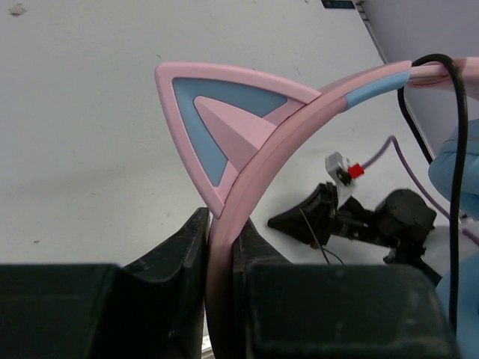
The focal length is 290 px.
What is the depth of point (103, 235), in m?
0.47
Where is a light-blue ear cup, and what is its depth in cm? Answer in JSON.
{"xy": [441, 168], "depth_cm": 13.3}
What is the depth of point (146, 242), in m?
0.48
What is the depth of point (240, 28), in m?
0.68
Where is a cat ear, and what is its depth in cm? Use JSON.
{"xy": [223, 110], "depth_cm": 9.7}
